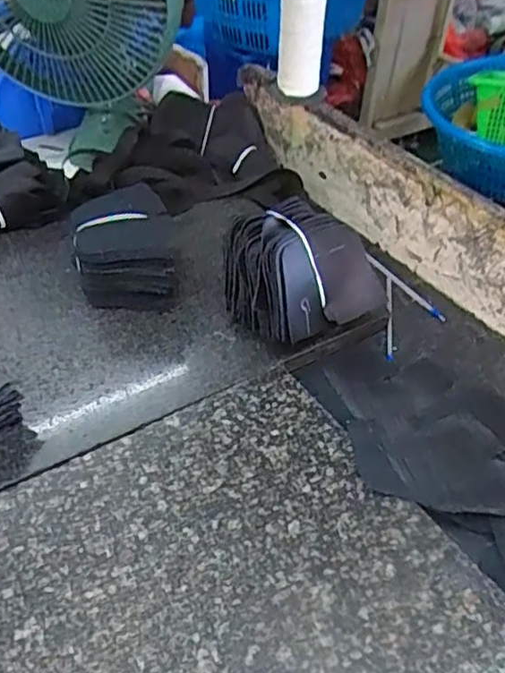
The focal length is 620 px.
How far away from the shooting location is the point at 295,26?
668mm

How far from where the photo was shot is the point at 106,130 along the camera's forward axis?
0.787 metres

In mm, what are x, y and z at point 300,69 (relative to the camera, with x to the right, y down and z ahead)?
(51, -282, 704)

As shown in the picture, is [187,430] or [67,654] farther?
[187,430]

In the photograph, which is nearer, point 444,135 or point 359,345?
point 359,345

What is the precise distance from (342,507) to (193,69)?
62.5cm

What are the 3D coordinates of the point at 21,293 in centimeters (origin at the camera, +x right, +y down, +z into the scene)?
(-21.2, -3.8, 57.3)

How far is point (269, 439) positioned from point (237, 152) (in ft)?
1.369

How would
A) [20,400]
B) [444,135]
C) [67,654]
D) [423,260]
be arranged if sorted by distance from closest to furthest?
[67,654], [20,400], [423,260], [444,135]

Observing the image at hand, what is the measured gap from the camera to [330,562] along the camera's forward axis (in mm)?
372

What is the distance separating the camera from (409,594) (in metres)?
0.358

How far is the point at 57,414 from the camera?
45.6 cm

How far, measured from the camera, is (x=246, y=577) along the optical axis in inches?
14.25

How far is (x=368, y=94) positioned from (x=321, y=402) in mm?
2321

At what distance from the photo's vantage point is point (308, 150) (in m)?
0.732

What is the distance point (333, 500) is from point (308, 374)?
0.137m

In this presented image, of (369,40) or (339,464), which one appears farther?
(369,40)

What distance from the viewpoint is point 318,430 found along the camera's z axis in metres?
0.454

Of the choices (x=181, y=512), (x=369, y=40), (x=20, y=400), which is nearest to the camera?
(x=181, y=512)

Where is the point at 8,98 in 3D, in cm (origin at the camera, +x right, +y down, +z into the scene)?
(-29.8, -28.7, 79.0)

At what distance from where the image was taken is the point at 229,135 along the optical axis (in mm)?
773

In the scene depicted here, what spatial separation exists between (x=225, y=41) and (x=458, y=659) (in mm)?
2039

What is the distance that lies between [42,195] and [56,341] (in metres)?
0.188
